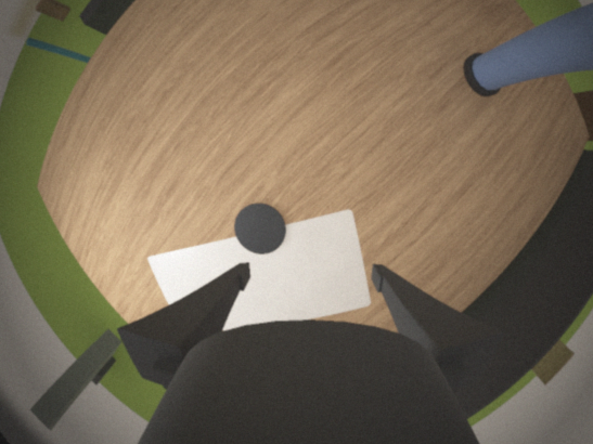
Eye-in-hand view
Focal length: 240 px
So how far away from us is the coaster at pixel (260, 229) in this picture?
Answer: 0.408 meters.
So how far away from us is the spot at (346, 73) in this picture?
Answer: 0.332 meters.
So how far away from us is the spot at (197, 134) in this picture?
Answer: 0.378 meters.
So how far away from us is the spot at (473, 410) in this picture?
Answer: 0.267 meters.
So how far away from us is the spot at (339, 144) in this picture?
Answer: 0.365 meters.
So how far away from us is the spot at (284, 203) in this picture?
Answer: 0.397 meters.
